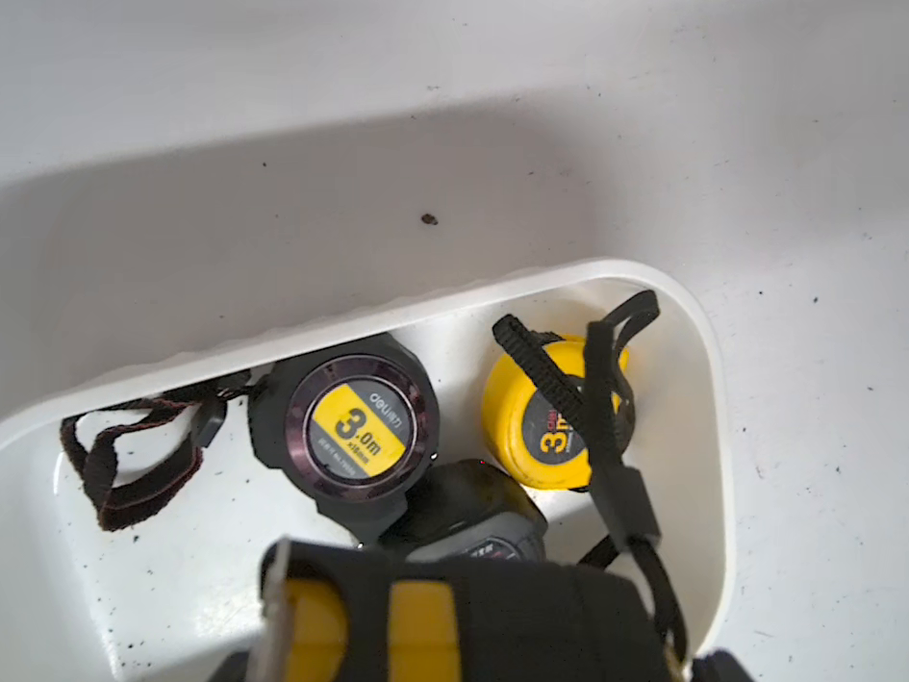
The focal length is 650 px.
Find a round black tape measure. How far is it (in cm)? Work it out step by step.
Position in the image: (341, 405)
Endpoints: (297, 487), (411, 354)
Span in the image = √((411 − 297)² + (487 − 354)²) = 175 px
True span ≈ 5.5 cm
Depth = focal length × true span ÷ span in the image = 650 × 5.5 ÷ 175 = 20.4 cm
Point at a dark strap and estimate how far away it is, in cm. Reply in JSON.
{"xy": [123, 505], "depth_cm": 22.0}
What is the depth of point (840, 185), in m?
0.314
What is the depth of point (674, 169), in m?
0.283
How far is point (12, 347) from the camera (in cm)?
21.4
